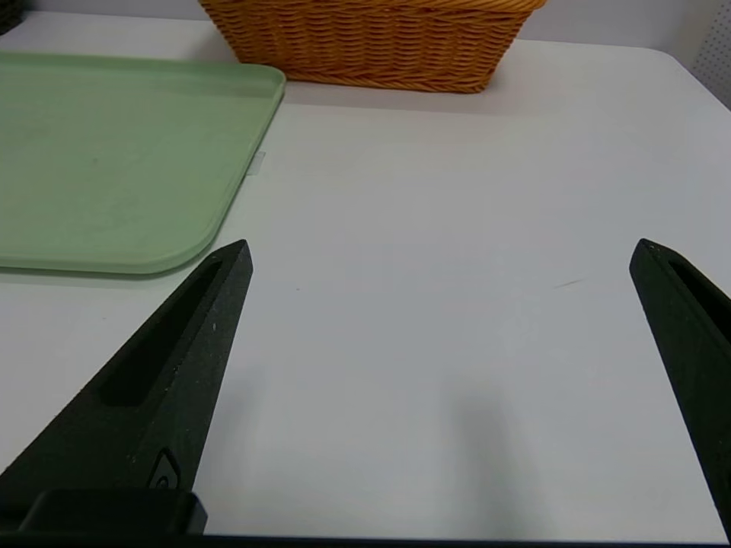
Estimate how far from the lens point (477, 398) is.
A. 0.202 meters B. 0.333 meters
A.
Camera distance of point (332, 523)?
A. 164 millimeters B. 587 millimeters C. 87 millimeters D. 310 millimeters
A.
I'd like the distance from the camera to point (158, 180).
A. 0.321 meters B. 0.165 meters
A.
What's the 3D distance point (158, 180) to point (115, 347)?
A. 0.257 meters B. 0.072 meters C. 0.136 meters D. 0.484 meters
C.
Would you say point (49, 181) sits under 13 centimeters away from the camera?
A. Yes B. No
B.
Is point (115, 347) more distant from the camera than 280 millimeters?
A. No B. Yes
A.
